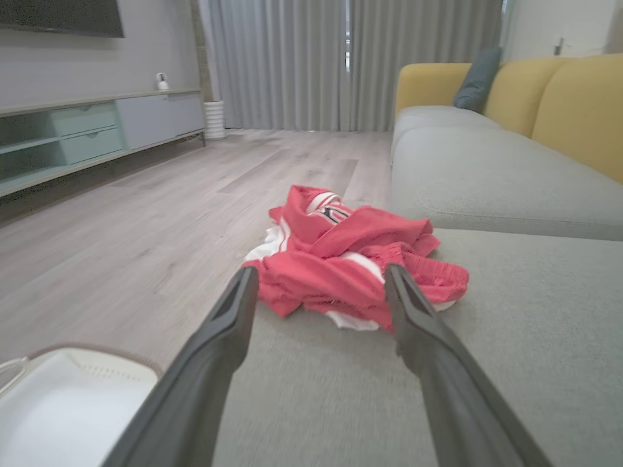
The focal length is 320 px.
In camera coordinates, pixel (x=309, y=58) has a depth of 3.58m.
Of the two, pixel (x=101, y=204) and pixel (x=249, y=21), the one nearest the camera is pixel (x=101, y=204).
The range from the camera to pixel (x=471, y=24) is 3.12m.
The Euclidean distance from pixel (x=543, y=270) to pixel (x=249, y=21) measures 4.11m.
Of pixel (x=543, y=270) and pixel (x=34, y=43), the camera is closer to pixel (x=543, y=270).
